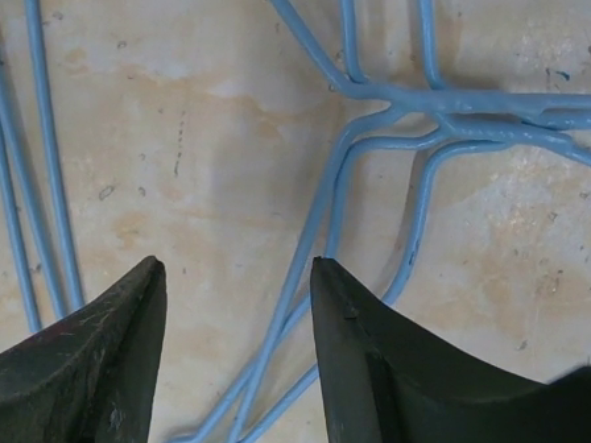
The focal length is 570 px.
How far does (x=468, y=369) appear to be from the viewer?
7.9 centimetres

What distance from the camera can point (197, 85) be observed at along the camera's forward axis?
0.170 m

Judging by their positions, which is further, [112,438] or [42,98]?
[42,98]

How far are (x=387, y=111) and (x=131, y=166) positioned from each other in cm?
8.3

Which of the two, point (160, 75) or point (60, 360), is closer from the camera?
point (60, 360)

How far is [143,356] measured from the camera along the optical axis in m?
0.114

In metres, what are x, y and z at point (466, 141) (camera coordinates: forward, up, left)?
(0.166, 0.023, -0.048)

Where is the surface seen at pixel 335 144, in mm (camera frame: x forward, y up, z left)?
(171, 23, -12)

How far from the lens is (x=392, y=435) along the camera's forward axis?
2.80 inches

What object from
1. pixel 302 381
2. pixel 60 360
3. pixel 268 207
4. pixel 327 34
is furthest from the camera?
pixel 302 381

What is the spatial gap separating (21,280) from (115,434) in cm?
13.3

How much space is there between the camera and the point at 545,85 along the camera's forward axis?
0.158 meters

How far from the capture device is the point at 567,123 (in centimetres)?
15.9

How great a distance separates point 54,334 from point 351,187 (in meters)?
0.105

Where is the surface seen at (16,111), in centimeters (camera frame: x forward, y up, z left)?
(18.1, 3.6, 9.2)

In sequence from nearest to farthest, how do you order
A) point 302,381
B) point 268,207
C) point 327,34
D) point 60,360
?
point 60,360, point 327,34, point 268,207, point 302,381

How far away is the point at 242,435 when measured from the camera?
217 millimetres

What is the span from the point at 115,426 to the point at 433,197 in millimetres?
115

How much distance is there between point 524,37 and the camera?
15.4 centimetres

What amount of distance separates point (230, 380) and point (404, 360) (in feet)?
0.449

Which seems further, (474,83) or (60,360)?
(474,83)

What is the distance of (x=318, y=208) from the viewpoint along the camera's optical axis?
179 mm

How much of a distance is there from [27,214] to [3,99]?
4.0 cm
